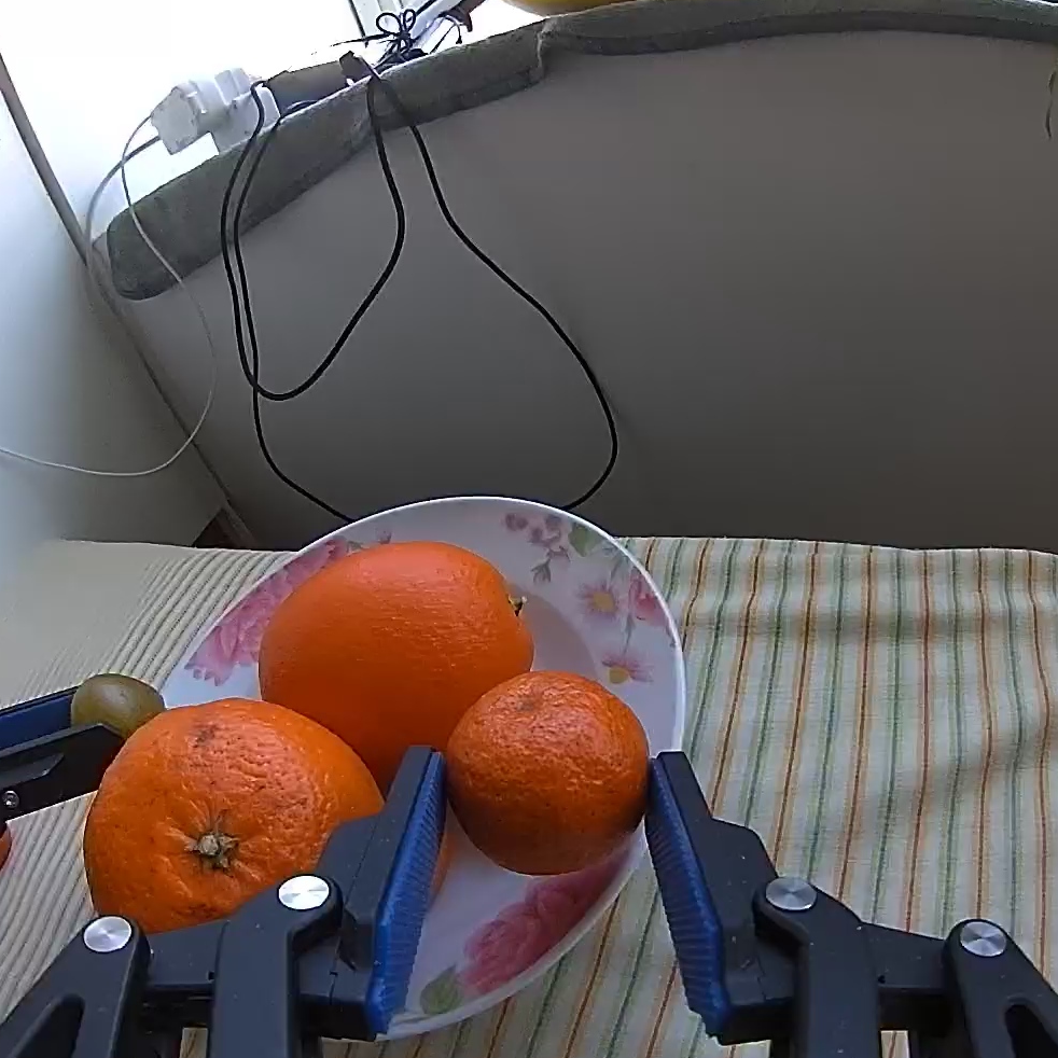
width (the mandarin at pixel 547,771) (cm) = 3.5
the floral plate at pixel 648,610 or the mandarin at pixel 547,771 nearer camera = mandarin
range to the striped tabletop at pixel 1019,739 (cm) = 14.2
